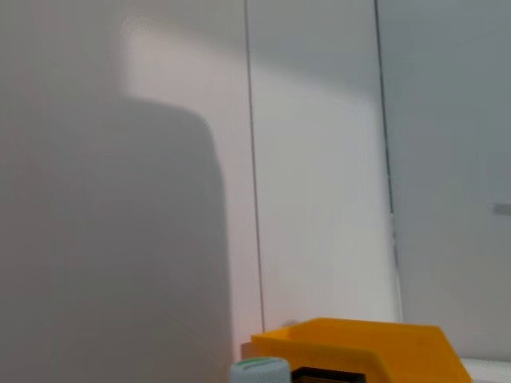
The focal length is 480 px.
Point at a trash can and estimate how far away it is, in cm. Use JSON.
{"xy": [359, 339], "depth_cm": 66.1}
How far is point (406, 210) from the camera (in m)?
0.965
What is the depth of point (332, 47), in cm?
83.4
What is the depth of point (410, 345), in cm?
60.6
